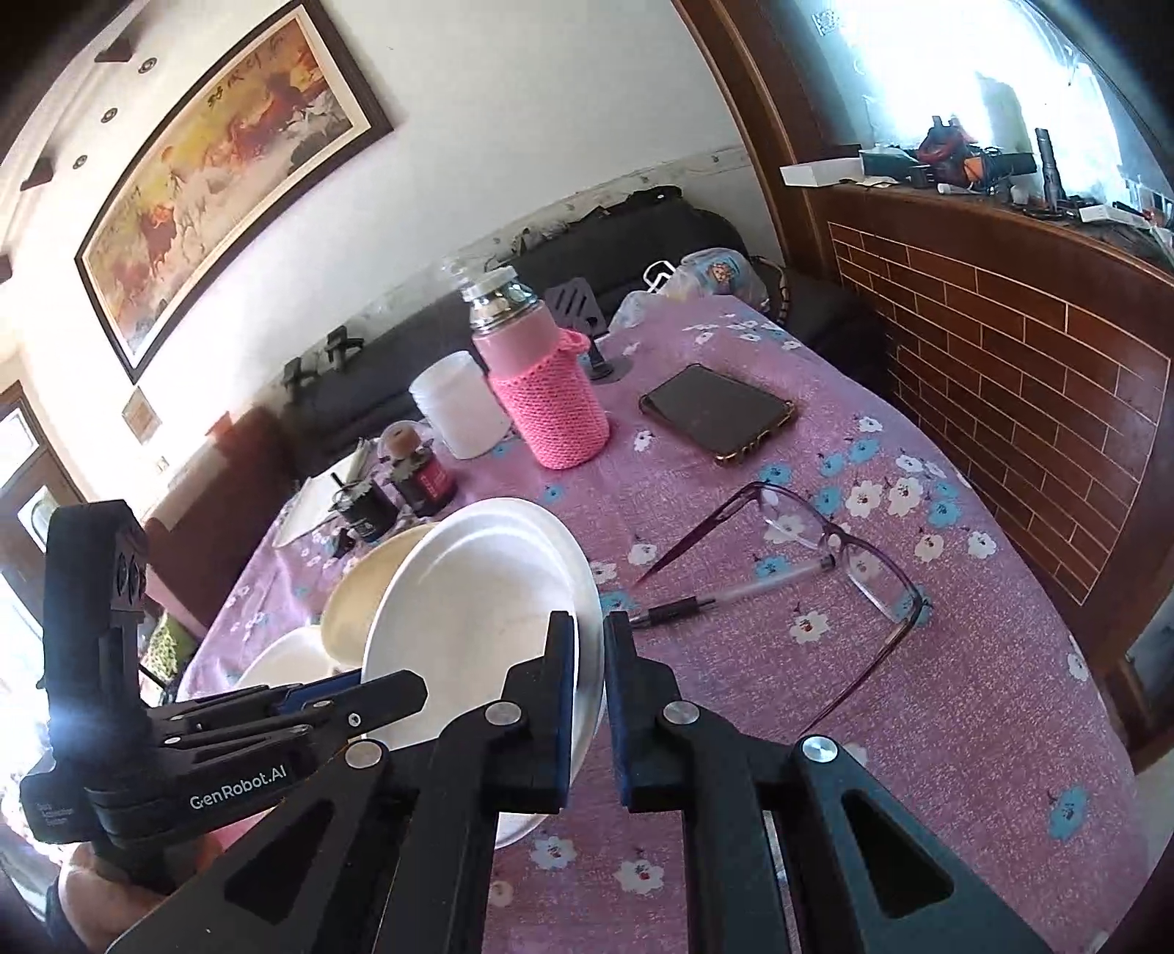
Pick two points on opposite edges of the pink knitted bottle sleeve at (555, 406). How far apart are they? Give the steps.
Real size: about 7.6 cm
Endpoints: (518, 430), (590, 385)
Size in pixels = sqrt((590 - 518)^2 + (430 - 385)^2) = 85 px
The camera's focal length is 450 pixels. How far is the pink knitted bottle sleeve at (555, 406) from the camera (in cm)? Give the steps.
Depth = focal length * real size / size in pixels = 450 * 7.6 / 85 = 40.2 cm
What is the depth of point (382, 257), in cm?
141.9
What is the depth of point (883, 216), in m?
0.64
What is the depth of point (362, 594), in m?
0.33
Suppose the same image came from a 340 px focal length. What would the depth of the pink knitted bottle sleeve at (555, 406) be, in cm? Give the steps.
Depth = focal length * real size / size in pixels = 340 * 7.6 / 85 = 30.4 cm
